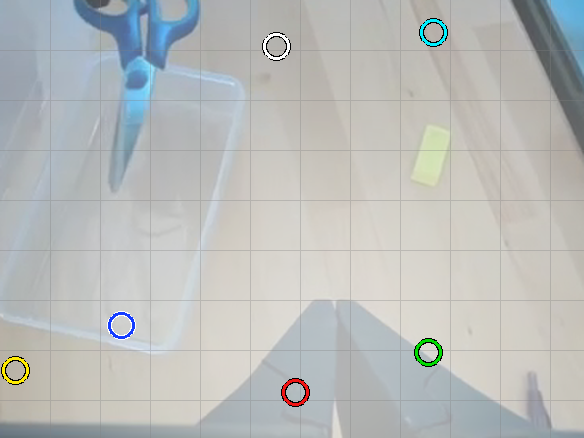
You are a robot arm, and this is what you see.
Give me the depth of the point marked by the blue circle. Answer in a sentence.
From the lens, the point marked by the blue circle is about 363 mm away.
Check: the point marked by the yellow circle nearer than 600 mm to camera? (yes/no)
Yes
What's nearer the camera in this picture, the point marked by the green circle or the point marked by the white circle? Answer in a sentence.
Measured from the camera, the closer of the point marked by the green circle and the point marked by the white circle is the point marked by the green circle.
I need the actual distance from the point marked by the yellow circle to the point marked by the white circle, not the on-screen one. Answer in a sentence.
The segment joining the point marked by the yellow circle and the point marked by the white circle has a length of 326 mm.
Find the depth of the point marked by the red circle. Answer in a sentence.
From the viewpoint of this photo, the point marked by the red circle is 65 mm away.
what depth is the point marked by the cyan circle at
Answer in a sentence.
The range from the camera to the point marked by the cyan circle is 466 mm.
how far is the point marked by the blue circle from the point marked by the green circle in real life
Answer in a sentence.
As the crow flies, the point marked by the green circle to the point marked by the blue circle is 221 mm.
